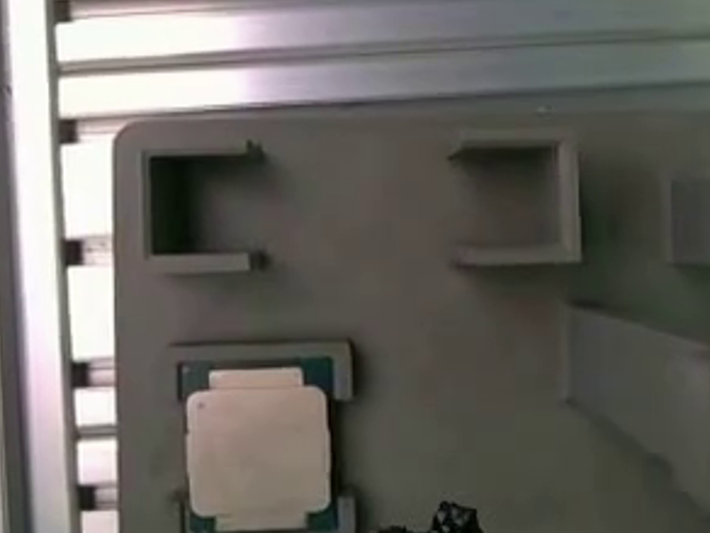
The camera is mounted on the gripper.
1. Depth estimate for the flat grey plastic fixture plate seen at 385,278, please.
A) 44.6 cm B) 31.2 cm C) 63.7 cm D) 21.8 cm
B
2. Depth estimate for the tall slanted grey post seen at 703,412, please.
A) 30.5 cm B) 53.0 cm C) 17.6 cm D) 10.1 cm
C
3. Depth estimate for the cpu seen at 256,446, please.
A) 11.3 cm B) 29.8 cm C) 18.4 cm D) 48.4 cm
B
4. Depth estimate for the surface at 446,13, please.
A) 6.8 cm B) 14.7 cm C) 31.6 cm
C
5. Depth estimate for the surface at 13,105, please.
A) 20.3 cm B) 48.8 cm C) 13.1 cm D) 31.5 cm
D
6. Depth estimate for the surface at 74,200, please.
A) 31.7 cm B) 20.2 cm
A
